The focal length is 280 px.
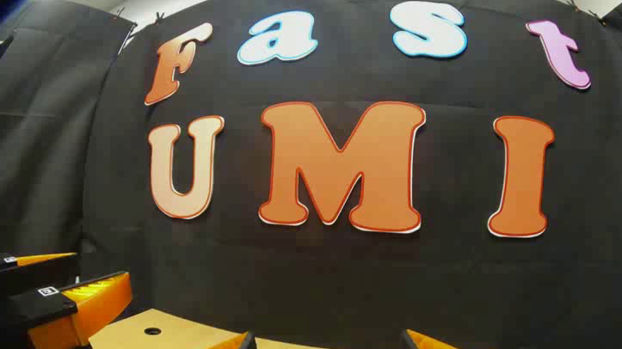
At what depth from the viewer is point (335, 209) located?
0.637 m

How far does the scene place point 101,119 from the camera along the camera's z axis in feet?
2.954

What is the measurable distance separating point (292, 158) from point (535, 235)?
2.135 feet

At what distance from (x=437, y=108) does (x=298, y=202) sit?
430mm

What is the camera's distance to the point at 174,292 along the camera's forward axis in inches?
30.03

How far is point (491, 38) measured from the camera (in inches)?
22.93

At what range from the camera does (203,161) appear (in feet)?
2.505

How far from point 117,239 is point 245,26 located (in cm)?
96.6

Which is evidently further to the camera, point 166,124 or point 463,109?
point 166,124

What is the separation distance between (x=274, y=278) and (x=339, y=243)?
208 millimetres

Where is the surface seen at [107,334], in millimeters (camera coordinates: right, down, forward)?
(-647, 509, 529)

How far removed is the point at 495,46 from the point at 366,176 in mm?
589

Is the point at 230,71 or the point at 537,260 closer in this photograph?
the point at 537,260

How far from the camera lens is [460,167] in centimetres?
57.4

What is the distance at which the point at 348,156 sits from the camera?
2.112ft

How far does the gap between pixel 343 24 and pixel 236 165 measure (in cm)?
55.9

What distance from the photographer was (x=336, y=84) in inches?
26.79

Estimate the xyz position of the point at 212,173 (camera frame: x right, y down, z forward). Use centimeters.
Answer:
(-28.1, -1.1, 75.2)

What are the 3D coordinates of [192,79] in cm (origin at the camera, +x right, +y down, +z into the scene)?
(-40.0, -38.1, 83.1)

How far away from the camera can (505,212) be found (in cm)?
53.0

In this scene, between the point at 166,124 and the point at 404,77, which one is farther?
the point at 166,124
